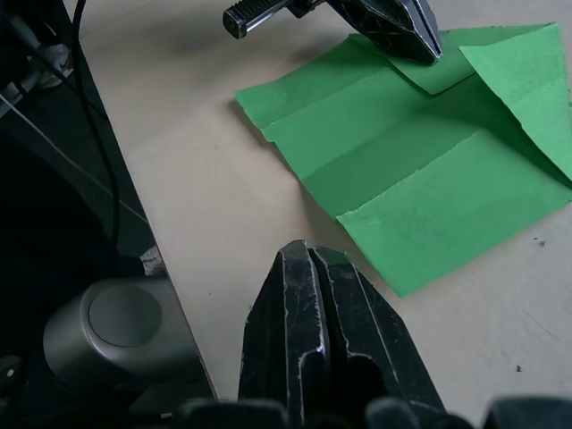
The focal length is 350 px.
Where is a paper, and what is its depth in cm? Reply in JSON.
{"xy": [433, 161], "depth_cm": 13.8}
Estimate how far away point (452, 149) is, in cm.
14.0
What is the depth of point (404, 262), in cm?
11.9
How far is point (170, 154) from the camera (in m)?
0.174
